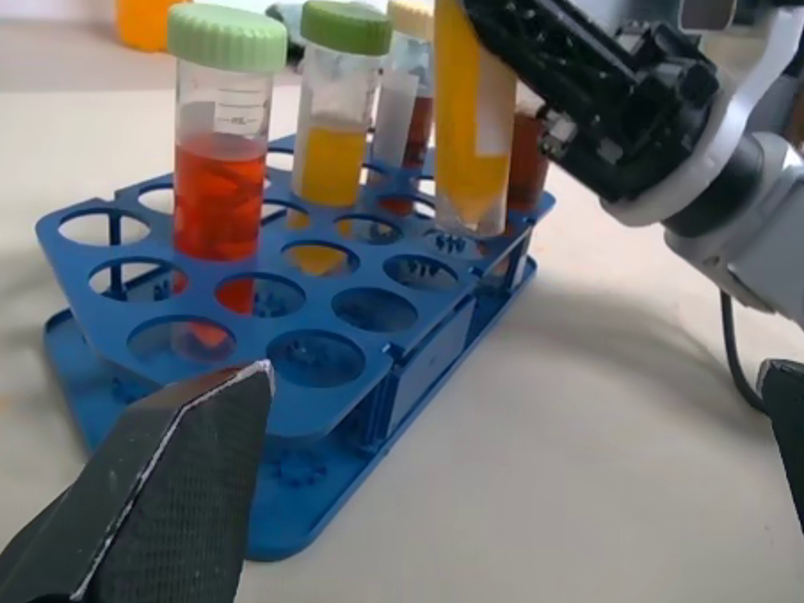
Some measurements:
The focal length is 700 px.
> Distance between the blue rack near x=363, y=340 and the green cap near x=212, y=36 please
About 3.7 inches
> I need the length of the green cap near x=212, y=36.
About 1.2 inches
